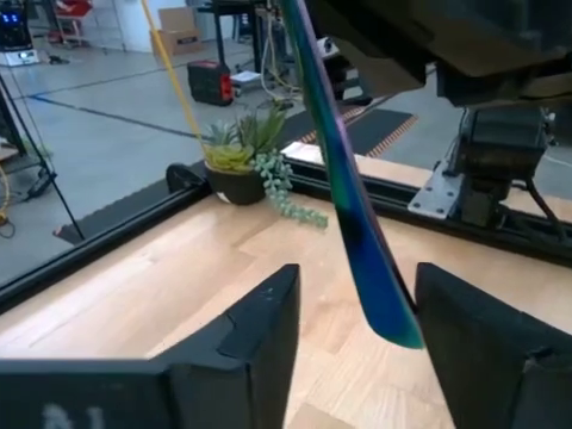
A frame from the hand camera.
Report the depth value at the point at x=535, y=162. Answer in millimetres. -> 381 mm
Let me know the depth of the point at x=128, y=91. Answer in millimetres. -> 4696 mm
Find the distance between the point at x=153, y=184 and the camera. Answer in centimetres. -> 252.2 cm
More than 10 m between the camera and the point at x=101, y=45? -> nope
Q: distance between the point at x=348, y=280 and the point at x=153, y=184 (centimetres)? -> 231.5 cm
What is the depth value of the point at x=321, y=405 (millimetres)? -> 287 mm
